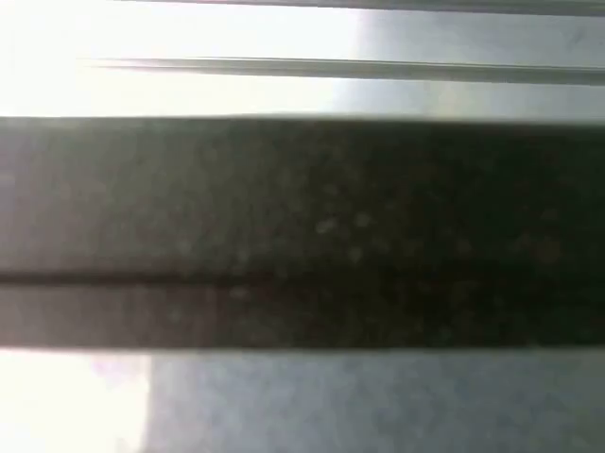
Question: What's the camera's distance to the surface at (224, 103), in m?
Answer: 0.206 m

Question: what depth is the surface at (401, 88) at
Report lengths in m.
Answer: 0.210 m

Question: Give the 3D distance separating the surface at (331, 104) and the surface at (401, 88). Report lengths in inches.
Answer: 1.6 in

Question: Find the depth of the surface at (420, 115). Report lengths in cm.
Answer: 21.1 cm

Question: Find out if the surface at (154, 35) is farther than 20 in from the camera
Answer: No

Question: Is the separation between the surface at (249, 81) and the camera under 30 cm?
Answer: Yes

